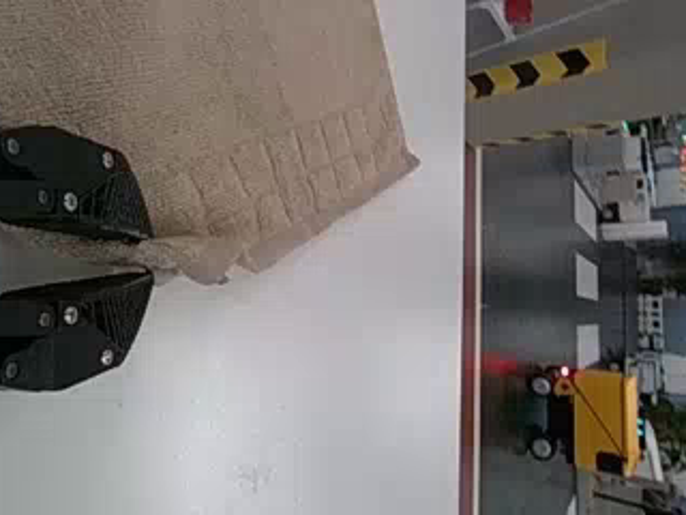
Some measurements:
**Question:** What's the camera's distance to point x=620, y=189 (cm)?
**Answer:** approx. 766.6 centimeters

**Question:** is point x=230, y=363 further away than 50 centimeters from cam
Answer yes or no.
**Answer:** no

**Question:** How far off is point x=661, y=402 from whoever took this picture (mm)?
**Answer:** approx. 8126 millimeters

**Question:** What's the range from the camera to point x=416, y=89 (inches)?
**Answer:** approx. 17.6 inches

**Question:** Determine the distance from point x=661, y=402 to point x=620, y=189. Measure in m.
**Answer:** approx. 3.636 meters

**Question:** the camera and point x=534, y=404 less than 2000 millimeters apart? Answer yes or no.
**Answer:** no

